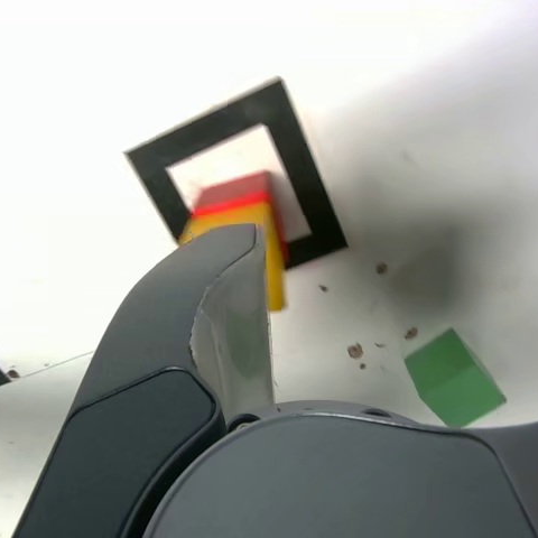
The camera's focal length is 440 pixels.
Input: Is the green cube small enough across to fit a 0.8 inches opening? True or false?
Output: False
